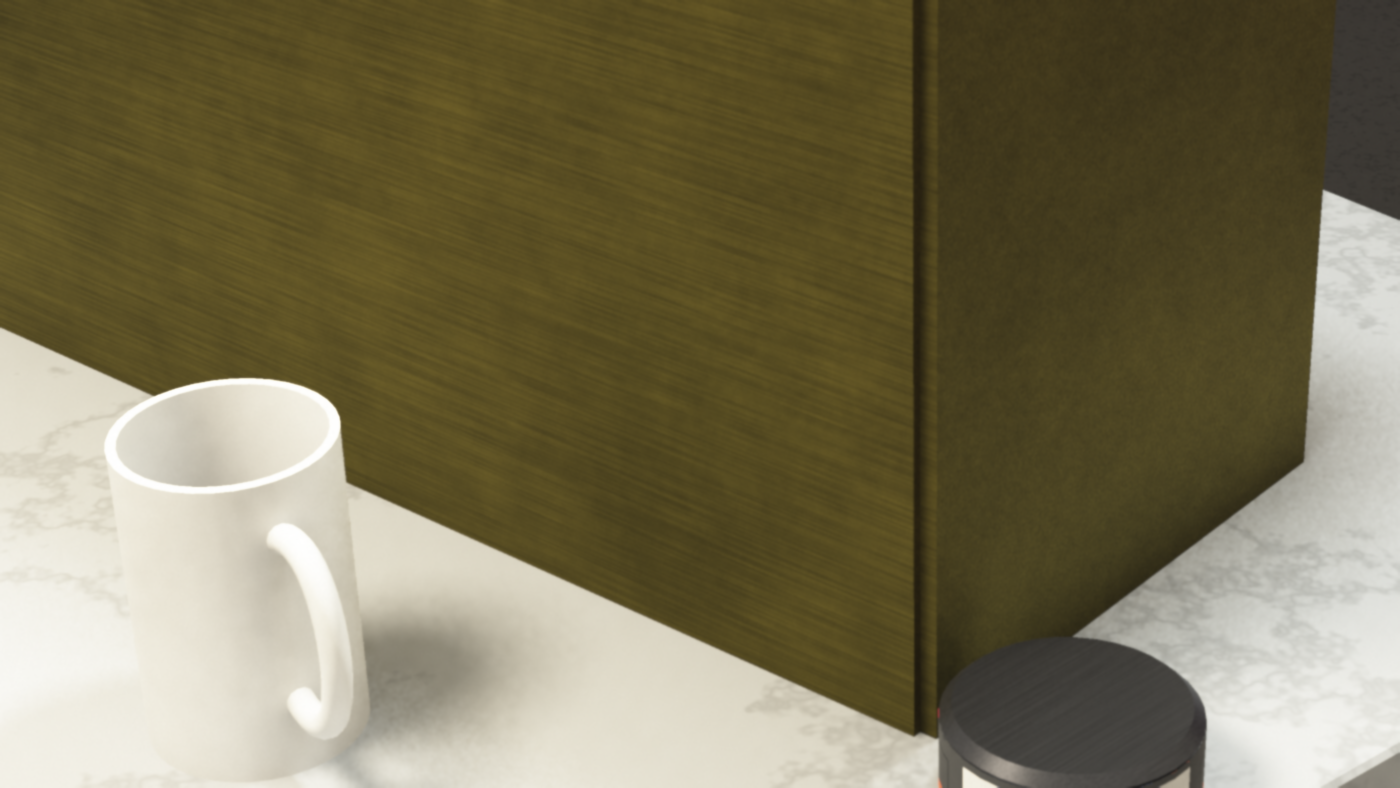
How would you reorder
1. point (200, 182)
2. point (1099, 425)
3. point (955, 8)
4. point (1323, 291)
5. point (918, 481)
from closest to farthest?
point (955, 8) → point (918, 481) → point (1099, 425) → point (200, 182) → point (1323, 291)

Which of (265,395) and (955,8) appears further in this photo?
(265,395)

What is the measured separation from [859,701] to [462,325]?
7.92 inches

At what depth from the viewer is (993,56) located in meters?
0.89

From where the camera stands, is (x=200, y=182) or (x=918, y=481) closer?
(x=918, y=481)

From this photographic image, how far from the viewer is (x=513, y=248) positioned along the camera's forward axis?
102.5cm

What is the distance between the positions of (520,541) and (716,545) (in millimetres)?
103

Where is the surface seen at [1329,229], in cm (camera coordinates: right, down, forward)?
(28.2, -7.4, 131.7)

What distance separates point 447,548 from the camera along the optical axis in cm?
110.2

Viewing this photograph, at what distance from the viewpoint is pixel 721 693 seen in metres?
1.01

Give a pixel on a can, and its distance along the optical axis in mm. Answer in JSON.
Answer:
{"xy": [1070, 720], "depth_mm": 928}

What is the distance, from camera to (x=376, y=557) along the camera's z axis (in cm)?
109.8

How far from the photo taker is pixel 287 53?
106.8 cm

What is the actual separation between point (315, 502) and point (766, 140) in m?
0.18

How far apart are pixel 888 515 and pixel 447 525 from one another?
0.745 feet

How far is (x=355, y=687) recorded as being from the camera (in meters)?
0.99

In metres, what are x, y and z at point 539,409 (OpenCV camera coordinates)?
(-0.057, 0.006, 1.050)

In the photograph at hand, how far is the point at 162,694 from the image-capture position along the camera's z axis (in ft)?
3.18
